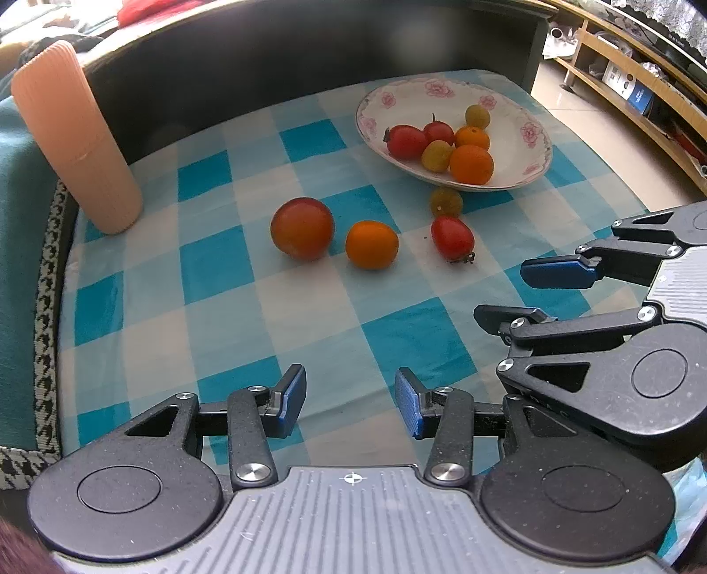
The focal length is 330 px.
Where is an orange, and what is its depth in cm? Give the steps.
Pixel: (371, 242)
Opposite edges: (345, 240), (397, 250)
Apparent size = √((397 − 345)² + (250 − 240)²) = 53 px
Real size ≈ 3.4 cm
Distance = focal length × real size / apparent size = 330 × 3.4 / 53 = 21.2 cm
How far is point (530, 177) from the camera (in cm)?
22.7
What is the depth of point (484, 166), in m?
0.23
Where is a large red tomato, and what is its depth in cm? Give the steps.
Pixel: (303, 224)
Opposite edges: (289, 255), (316, 199)
Apparent size = √((316 − 289)² + (255 − 199)²) = 62 px
Real size ≈ 4.2 cm
Distance = focal length × real size / apparent size = 330 × 4.2 / 62 = 22.4 cm
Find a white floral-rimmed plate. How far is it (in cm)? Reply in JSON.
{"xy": [521, 146], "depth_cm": 26.9}
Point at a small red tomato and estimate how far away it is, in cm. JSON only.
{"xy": [453, 238], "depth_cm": 21.5}
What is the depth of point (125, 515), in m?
0.04
